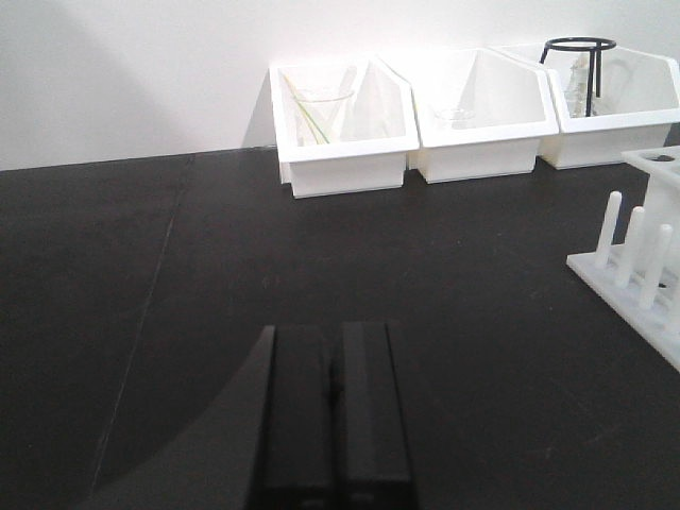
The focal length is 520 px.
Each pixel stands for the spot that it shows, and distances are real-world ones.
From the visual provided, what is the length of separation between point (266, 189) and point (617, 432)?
1.489 ft

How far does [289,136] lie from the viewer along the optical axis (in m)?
0.581

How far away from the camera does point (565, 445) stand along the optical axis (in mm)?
296

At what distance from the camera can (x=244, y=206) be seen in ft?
1.988

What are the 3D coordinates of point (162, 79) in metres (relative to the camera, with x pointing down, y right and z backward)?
(-0.216, -0.232, -0.737)

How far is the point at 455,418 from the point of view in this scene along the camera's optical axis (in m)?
0.306

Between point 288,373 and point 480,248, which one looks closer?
point 288,373

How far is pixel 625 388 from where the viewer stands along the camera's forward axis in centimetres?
32.9

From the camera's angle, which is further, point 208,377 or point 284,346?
point 208,377

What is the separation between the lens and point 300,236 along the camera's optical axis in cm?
53.4

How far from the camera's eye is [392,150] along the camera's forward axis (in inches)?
22.66

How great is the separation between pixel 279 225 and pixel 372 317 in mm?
188

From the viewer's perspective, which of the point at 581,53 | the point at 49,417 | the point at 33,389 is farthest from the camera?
the point at 581,53

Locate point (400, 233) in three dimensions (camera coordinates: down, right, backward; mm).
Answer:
(0, 72, -526)

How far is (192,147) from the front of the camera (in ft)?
2.581

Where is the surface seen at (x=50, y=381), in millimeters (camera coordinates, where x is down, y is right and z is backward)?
(104, -193, -369)

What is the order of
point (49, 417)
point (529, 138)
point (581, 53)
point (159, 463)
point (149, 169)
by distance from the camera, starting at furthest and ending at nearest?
1. point (149, 169)
2. point (581, 53)
3. point (529, 138)
4. point (49, 417)
5. point (159, 463)

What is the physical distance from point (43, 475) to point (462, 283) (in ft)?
1.065

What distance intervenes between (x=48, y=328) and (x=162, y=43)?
44.4cm

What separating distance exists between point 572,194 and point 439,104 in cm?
28.3

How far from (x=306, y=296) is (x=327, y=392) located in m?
0.349

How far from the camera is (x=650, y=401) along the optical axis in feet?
1.048

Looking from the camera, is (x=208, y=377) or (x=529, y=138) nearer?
(x=208, y=377)
